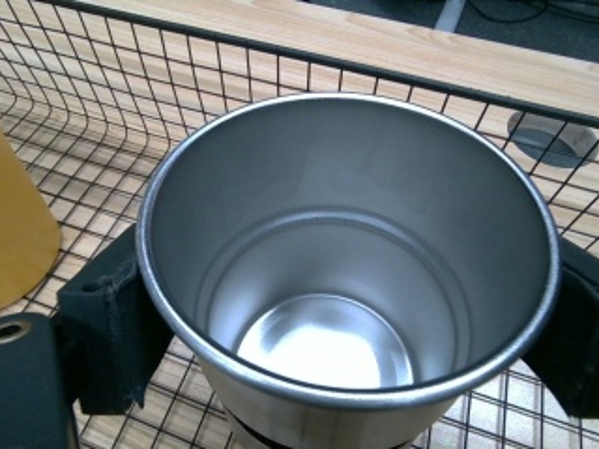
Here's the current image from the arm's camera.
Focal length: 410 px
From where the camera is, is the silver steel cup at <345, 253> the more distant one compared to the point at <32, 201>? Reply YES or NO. NO
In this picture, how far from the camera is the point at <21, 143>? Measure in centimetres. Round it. 23 cm
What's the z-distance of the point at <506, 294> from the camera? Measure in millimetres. 78 mm
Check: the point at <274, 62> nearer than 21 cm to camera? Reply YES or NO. NO
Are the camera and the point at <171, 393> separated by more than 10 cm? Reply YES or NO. YES
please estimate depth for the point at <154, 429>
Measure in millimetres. 146 mm
